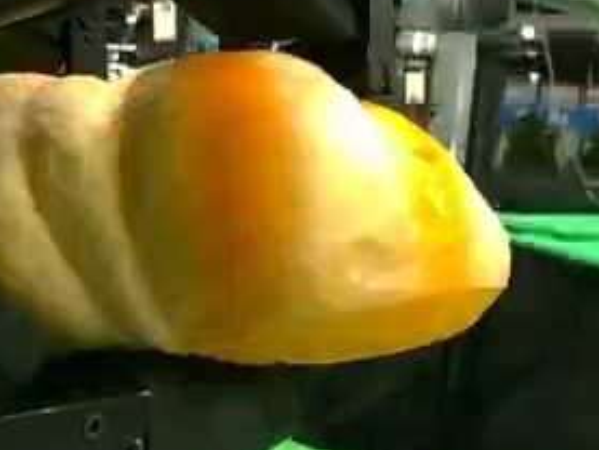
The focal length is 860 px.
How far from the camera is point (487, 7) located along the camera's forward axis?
710mm

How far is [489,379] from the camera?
0.73 meters

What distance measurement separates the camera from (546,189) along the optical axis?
107.1 cm

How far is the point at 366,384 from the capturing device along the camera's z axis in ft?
2.43

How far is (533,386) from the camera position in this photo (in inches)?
28.30

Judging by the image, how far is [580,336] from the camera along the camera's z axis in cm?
71.5

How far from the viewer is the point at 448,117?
1.45 metres

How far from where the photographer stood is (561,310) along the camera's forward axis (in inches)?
28.33

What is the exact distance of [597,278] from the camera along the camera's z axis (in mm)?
715
